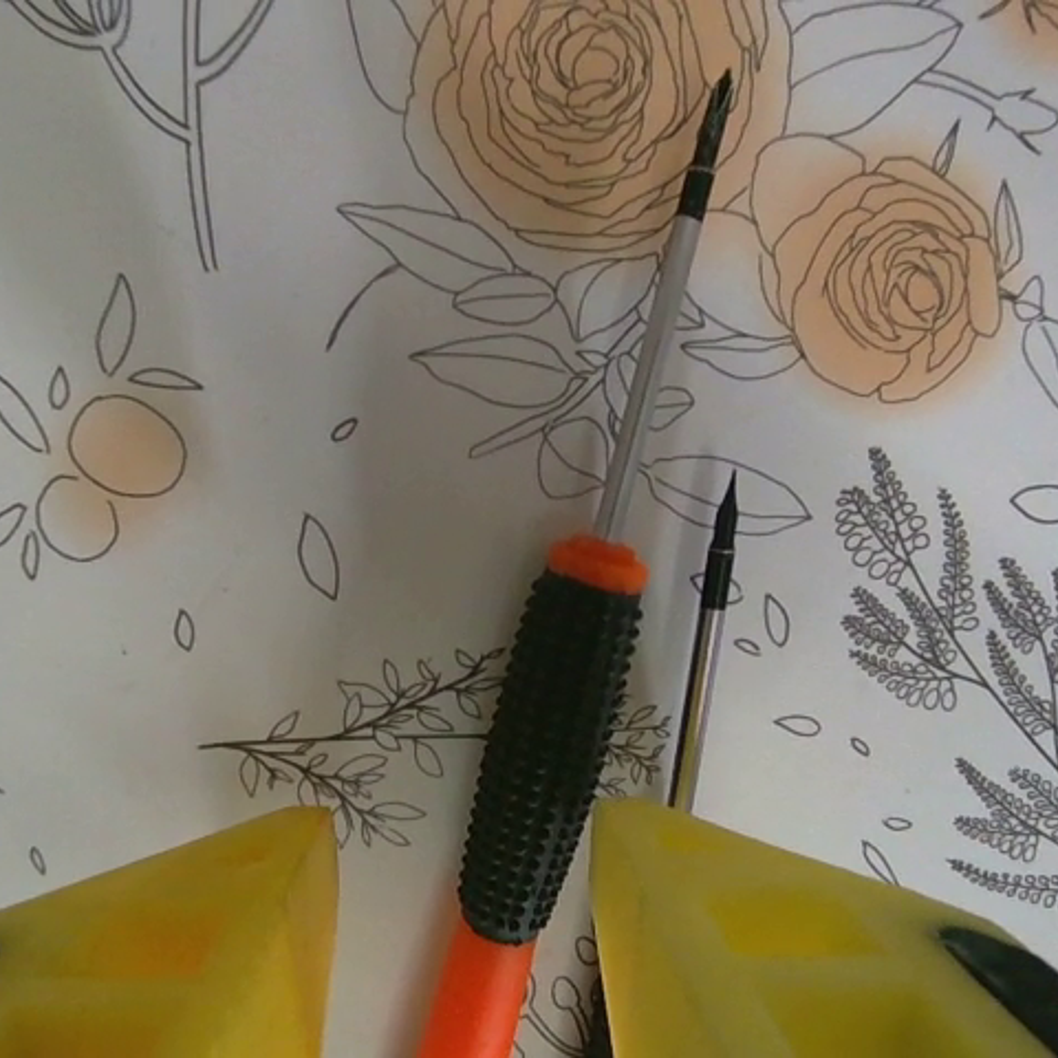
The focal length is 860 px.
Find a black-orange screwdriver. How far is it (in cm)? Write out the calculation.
Position in the image: (571, 649)
Edges: (548, 557), (643, 584)
Size in the image = sqrt((643 - 548)**2 + (584 - 557)**2) = 99 px
True size ~ 1.1 cm
Depth = focal length * true size / size in the image = 860 * 1.1 / 99 = 9.6 cm
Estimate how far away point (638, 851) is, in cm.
7.7
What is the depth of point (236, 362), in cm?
9.4
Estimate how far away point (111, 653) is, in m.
0.099
